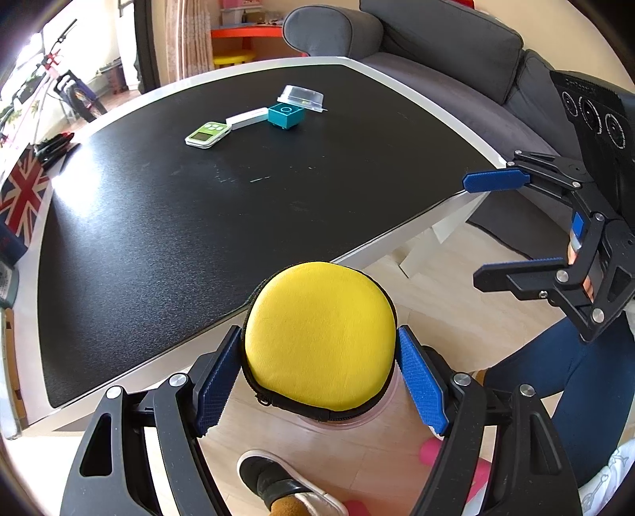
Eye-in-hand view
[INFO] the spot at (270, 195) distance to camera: 20cm.
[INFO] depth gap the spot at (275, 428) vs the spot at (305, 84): 14cm.
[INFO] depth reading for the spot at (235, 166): 21cm.
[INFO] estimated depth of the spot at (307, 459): 45cm.
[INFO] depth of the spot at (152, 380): 13cm.
